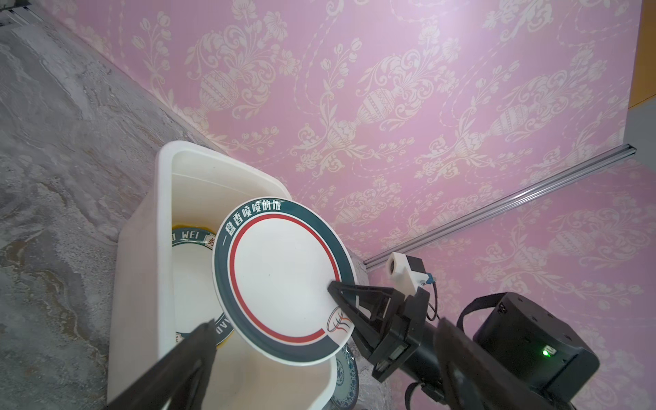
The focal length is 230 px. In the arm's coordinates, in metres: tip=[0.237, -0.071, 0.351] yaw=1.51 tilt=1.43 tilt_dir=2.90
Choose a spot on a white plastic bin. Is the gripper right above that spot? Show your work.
White plastic bin: pixel (203, 182)
Spot straight below the gripper: below the image
Offset right in the image ≈ -0.027 m
Offset up in the image ≈ 0.254 m
Image right, in the arm's axes = (cos(yaw), sin(yaw)) = (cos(1.51), sin(1.51)) = (0.061, 0.998)
Image up, in the arm's axes = (-sin(yaw), cos(yaw)) = (-0.998, 0.061)
Move = offset right × image right + offset up × image up = -0.027 × (0.061, 0.998) + 0.254 × (-0.998, 0.061) = (-0.255, -0.011) m
New position = tip + move = (0.237, -0.071) + (-0.255, -0.011) = (-0.018, -0.082) m
Distance to move = √((-0.255)² + (-0.011)²) = 0.255 m
Lined up (within 0.02 m)? 0.255 ≥ 0.02, so no
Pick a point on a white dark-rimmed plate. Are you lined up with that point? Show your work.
White dark-rimmed plate: pixel (281, 255)
Spot straight below the gripper: below the image
Offset right in the image ≈ 0.068 m
Offset up in the image ≈ 0.136 m
Image right, in the arm's axes = (cos(yaw), sin(yaw)) = (cos(1.51), sin(1.51)) = (0.061, 0.998)
Image up, in the arm's axes = (-sin(yaw), cos(yaw)) = (-0.998, 0.061)
Move = offset right × image right + offset up × image up = 0.068 × (0.061, 0.998) + 0.136 × (-0.998, 0.061) = (-0.132, 0.076) m
New position = tip + move = (0.237, -0.071) + (-0.132, 0.076) = (0.105, 0.005) m
Distance to move = √((-0.132)² + 0.076²) = 0.152 m
Lined up (within 0.02 m)? 0.152 ≥ 0.02, so no
